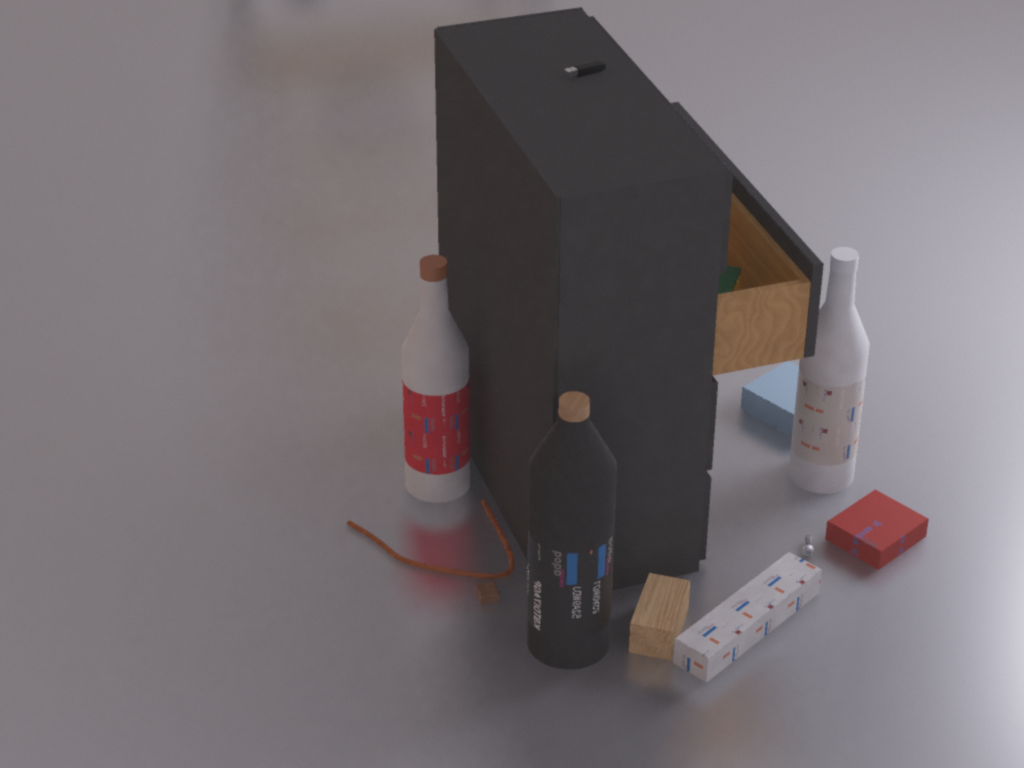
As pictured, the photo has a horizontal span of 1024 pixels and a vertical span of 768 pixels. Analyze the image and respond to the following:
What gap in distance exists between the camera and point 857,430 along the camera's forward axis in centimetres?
238.4

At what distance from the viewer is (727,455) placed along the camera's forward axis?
247.3 centimetres

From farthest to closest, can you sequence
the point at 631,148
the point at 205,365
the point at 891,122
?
the point at 891,122, the point at 205,365, the point at 631,148

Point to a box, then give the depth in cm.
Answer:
(876, 529), 231.3 cm

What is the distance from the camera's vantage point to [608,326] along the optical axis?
2.068 m

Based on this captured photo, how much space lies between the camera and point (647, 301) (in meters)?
2.067

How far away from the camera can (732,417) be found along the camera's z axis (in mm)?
2539

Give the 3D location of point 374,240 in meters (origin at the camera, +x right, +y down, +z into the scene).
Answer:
(-0.192, -0.200, 2.891)

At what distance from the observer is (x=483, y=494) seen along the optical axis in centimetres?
240.8

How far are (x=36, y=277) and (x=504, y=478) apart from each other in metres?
0.828

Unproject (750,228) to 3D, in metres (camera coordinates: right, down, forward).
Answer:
(0.258, -0.168, 2.241)

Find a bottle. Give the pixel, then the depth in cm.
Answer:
(831, 387), 232.8 cm

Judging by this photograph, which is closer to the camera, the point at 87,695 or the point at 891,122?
the point at 87,695

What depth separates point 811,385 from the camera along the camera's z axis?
234.0 cm

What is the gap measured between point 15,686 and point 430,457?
52.7cm

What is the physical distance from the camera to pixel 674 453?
7.178 feet

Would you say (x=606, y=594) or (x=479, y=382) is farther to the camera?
(x=479, y=382)

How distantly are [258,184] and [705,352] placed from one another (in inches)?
43.03

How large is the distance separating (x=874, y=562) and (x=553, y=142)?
61.3 centimetres
